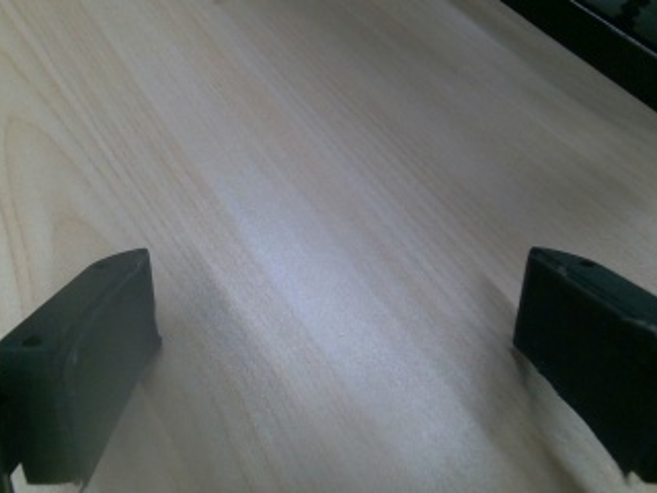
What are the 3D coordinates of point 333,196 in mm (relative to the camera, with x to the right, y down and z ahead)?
(1, -14, 120)

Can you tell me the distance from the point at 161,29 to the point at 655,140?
0.524 feet

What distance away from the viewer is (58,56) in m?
0.142

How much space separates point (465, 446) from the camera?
0.092 metres

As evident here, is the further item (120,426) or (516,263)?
(516,263)

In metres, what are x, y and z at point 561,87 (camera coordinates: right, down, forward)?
(0.073, -0.050, 0.144)

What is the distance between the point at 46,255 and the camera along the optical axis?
0.108 metres

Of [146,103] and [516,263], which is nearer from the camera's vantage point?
[516,263]

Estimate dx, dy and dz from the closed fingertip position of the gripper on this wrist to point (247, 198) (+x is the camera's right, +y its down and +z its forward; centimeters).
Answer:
(-2.3, -1.9, 0.6)

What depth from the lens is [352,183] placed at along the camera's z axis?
0.123 m

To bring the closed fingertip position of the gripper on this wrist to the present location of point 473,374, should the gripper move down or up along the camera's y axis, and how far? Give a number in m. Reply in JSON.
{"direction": "down", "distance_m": 0.022}

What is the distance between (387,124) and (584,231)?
2.36 inches

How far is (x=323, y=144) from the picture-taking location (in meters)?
0.129

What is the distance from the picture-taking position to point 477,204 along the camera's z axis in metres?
0.121

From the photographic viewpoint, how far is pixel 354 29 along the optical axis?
0.505 feet

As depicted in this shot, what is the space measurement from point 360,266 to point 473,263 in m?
0.028

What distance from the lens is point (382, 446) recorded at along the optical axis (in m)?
0.091

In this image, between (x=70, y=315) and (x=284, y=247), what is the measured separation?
58mm

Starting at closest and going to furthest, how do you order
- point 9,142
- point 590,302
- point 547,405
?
point 590,302
point 547,405
point 9,142

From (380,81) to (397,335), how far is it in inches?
3.25

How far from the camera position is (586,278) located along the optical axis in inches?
3.03

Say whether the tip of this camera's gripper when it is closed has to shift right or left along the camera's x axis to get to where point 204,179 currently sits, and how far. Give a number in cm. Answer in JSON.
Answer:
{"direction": "left", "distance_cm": 3.5}

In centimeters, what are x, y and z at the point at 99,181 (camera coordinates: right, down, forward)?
(-6.4, -1.8, 11.9)

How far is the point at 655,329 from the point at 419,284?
2.01 inches

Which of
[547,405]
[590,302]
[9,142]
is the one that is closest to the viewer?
[590,302]

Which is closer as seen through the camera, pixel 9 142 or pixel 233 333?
pixel 233 333

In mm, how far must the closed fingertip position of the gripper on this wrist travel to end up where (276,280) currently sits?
15
